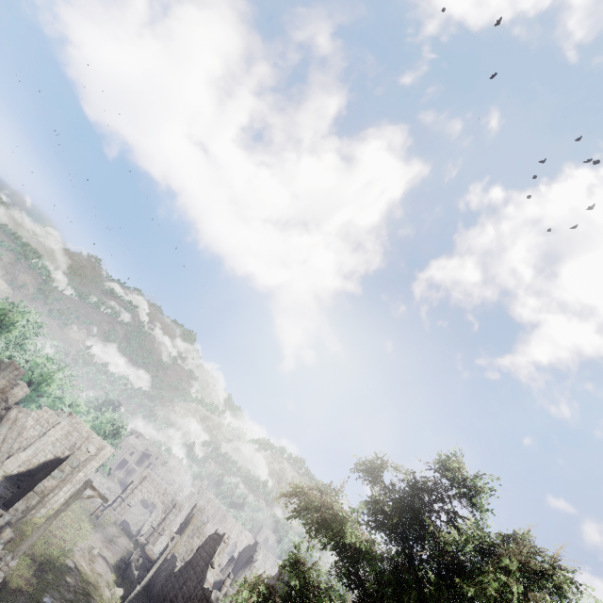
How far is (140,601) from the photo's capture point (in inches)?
948

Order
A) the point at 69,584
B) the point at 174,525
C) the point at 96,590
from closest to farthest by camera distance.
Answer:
the point at 69,584
the point at 96,590
the point at 174,525

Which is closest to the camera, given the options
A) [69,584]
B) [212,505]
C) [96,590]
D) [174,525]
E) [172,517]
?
[69,584]

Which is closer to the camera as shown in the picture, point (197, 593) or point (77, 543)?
point (197, 593)

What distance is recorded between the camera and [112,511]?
38.8 m

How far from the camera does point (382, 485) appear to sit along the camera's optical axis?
13.0m

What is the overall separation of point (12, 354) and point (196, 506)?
1063 inches

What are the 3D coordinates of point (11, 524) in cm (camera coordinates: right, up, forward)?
(-1626, -1251, 1692)

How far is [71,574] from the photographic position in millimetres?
18922

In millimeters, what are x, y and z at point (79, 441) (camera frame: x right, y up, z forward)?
(-21699, -13683, 29484)

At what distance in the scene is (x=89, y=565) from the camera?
22.0 metres

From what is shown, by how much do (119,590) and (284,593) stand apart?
22069mm

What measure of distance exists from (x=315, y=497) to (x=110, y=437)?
35.2 metres

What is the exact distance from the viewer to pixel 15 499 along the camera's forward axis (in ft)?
66.8

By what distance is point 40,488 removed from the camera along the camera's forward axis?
719 inches

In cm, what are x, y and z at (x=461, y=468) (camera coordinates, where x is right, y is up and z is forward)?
(562, -589, 1062)

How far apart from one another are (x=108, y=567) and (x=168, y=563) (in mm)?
5696

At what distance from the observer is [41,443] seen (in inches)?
1098

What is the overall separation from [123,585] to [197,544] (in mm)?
11364

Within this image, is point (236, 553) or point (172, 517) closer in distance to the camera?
point (172, 517)

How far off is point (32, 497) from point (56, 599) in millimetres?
5530

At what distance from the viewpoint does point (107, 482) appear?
63.9 m

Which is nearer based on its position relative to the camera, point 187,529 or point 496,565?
point 496,565
